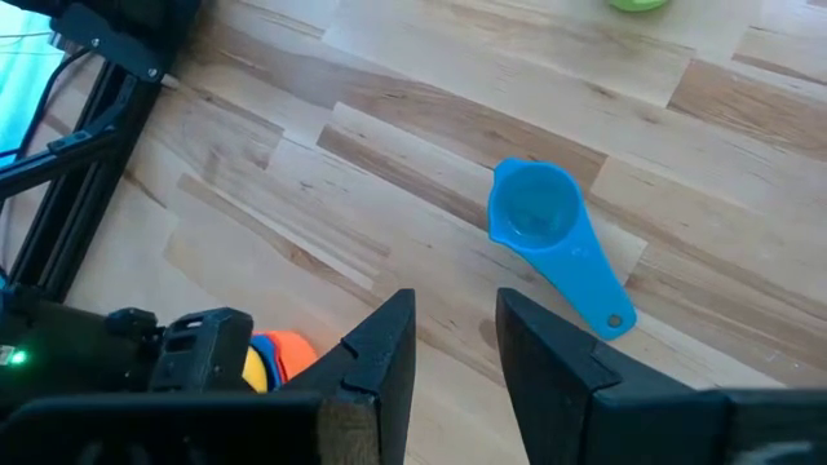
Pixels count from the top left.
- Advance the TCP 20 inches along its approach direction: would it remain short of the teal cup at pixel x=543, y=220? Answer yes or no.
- No.
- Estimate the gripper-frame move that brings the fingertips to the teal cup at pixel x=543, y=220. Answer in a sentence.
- Go 3.0 inches to the right, 1.6 inches down and 7.4 inches forward.
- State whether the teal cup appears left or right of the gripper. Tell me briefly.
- Right!
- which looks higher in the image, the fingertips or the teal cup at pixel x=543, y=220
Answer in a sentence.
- In the image, the teal cup at pixel x=543, y=220 appears higher than the fingertips.
